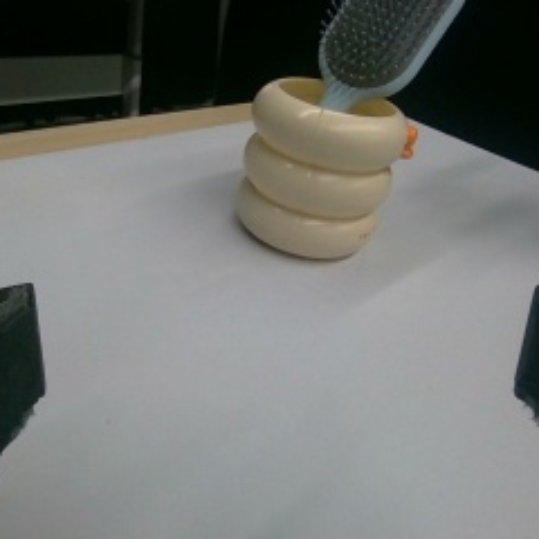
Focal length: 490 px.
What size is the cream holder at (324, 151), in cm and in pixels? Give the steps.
True size ≈ 9.7 cm
Edges: (244, 149), (387, 191)
Size in the image = √((387 - 244)² + (191 - 149)²) = 149 px
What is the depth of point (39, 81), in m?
1.678
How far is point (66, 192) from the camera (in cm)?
35.5
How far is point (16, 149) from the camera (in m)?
0.444
